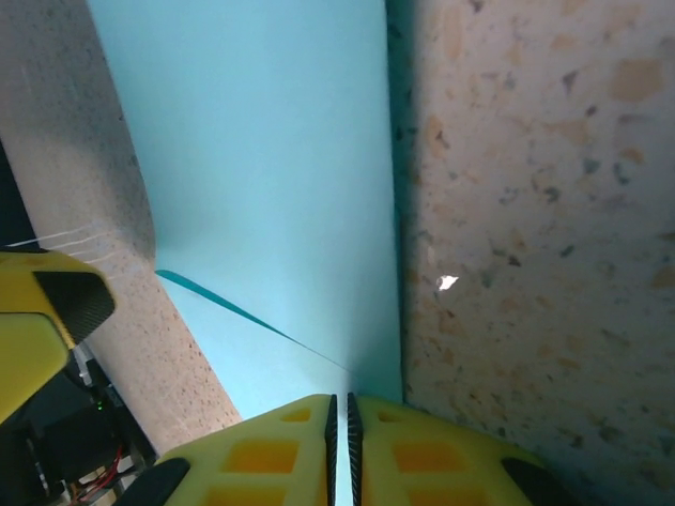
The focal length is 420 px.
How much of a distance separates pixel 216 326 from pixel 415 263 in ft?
0.325

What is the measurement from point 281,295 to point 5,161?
2.092 feet

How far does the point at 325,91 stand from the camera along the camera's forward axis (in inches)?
2.83

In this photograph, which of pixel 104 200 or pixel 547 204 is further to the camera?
pixel 104 200

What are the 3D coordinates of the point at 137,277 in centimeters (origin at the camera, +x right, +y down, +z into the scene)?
(-10.5, 1.3, 21.8)

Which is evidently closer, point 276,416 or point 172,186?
point 276,416

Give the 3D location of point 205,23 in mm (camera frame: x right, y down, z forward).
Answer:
(-30, -52, 94)

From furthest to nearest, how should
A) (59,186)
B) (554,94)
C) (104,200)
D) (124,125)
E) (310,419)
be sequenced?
(59,186) → (104,200) → (124,125) → (310,419) → (554,94)

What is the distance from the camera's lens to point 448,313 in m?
0.068

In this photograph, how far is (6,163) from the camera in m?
0.557

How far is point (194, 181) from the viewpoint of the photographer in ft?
0.407

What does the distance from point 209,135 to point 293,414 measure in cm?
7.2

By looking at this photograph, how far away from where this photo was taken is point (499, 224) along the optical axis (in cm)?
5.6

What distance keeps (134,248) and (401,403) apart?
0.550 feet

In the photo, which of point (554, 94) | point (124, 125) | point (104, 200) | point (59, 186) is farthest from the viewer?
point (59, 186)

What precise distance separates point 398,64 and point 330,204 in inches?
1.12

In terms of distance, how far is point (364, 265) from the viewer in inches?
3.07

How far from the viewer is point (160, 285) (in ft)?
0.616

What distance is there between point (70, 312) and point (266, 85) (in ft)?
0.362

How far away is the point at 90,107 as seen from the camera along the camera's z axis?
0.613 feet

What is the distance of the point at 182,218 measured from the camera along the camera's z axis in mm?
141

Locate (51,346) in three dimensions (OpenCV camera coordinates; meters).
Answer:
(-0.075, 0.024, 0.108)
